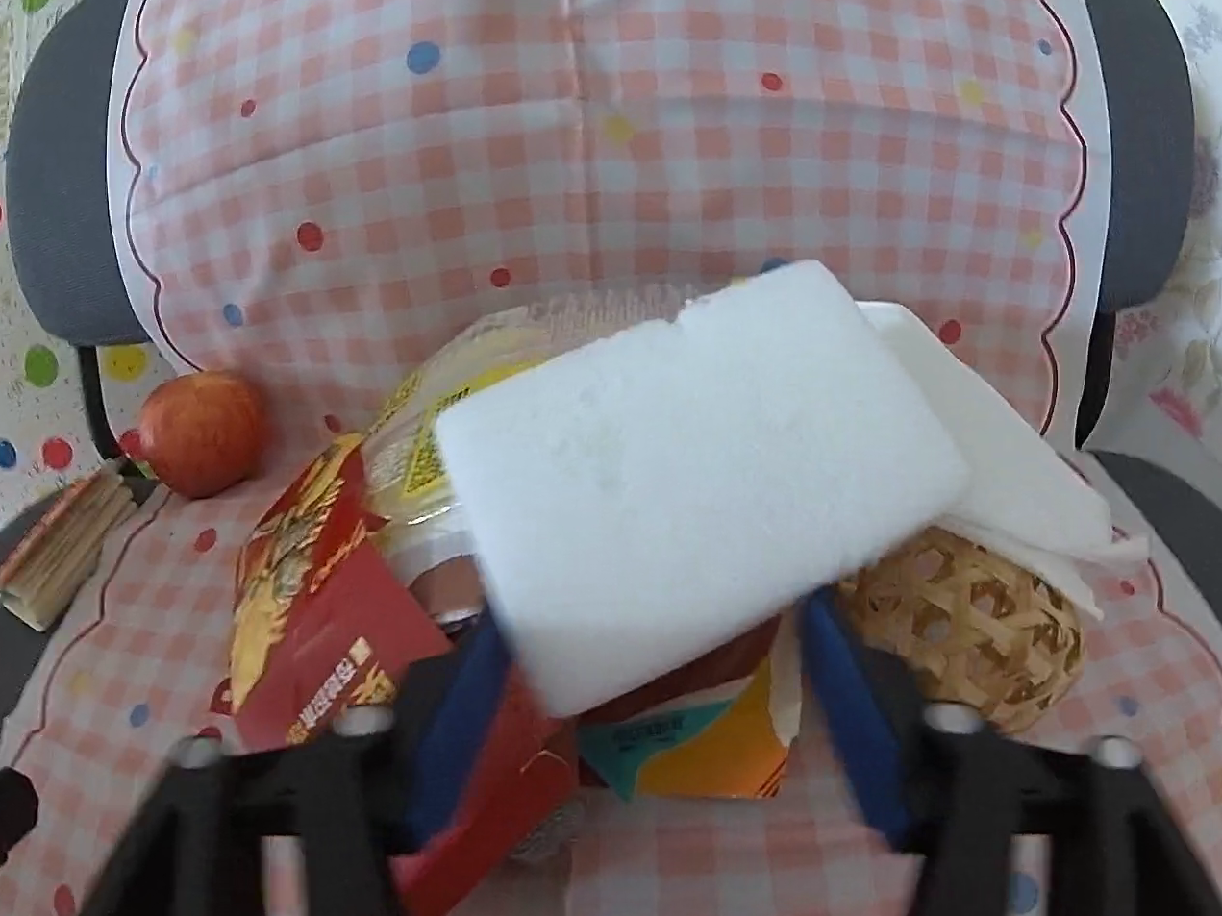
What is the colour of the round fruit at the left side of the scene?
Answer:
Red with orange tones
Test: the white foam block seen at [694, 477] width greater than 10 cm?
Answer:
No
Which is further off, the white folded paper seen at [1011, 458] or the white foam block seen at [694, 477]?
Answer:
The white folded paper
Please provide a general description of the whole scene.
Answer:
A pile of assorted items, including red and gold packaging, clear plastic, a woven object and white folded material, rests on a seat covered with pink and white checked fabric decorated with coloured dots. A white rectangular block is in front of the pile, between the two fingers of a gripper. A round fruit and what appears to be a worn stack of pages or cards lie to the left.
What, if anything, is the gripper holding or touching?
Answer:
The gripper appears to be holding a white rectangular block between its two blue-padded fingers.
